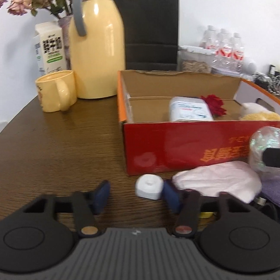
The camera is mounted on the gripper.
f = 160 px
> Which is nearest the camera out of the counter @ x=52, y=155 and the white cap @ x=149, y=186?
It looks like the white cap is nearer.
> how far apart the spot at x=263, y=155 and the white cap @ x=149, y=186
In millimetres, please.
Roughly 124 mm.
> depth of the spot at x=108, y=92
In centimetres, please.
Its depth is about 36.7 cm.
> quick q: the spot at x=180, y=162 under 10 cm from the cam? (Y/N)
N
